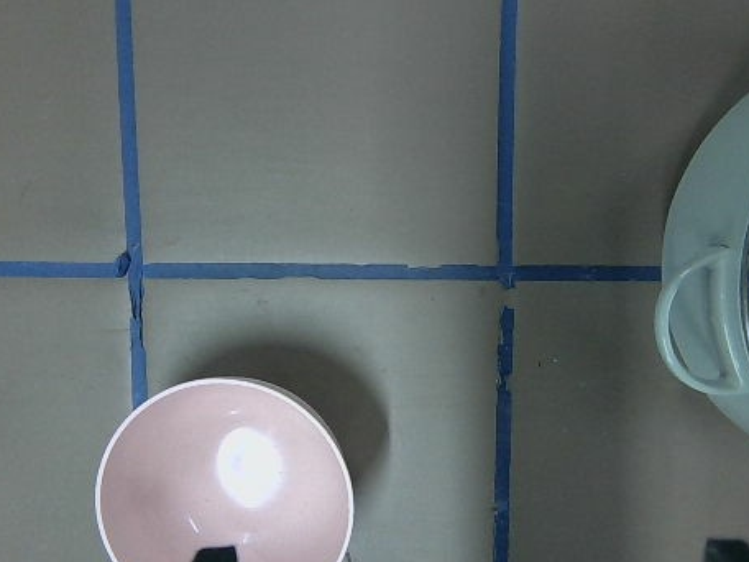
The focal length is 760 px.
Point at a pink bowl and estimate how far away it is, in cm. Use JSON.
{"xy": [222, 460], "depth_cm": 49.9}
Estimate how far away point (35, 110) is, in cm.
48.3
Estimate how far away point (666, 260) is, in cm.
45.3
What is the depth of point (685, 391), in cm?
49.4
